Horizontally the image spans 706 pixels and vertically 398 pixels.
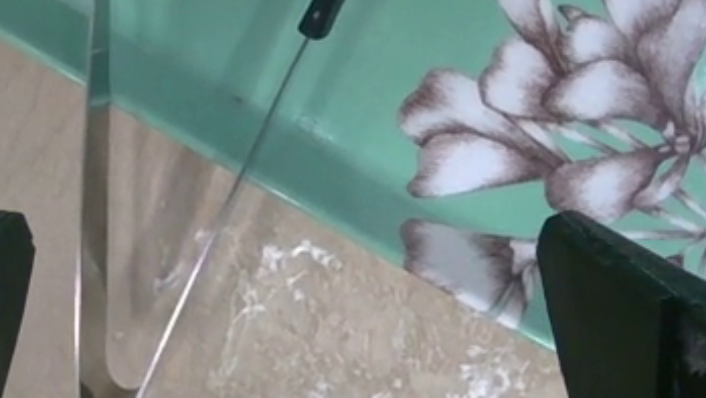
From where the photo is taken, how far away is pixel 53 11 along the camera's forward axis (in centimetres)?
21.5

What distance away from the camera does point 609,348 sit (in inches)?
4.81

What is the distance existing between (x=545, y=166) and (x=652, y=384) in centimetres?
12.0

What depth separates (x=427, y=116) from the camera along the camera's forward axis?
0.220 m

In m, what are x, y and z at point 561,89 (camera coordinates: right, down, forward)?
(0.051, -0.027, 0.217)

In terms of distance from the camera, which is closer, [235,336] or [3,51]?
[3,51]

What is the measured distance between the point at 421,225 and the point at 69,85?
9.9cm

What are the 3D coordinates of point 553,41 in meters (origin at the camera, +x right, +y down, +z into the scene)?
(0.048, -0.038, 0.213)

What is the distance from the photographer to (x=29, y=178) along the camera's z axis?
23.3 centimetres

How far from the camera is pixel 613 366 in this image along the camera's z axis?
12.1cm

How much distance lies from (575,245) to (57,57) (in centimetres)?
13.6

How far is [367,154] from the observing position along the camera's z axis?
224 mm

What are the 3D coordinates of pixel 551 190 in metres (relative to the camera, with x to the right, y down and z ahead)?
(0.050, -0.002, 0.226)

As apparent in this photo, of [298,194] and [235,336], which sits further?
[235,336]

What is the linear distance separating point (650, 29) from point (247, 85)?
0.099 meters

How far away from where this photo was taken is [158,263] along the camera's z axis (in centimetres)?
23.9

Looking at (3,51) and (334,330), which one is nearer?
(3,51)

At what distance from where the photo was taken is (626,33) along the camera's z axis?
8.35 inches

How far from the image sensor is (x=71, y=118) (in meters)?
0.227

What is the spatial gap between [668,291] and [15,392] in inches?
8.11

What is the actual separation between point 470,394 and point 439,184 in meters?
0.063
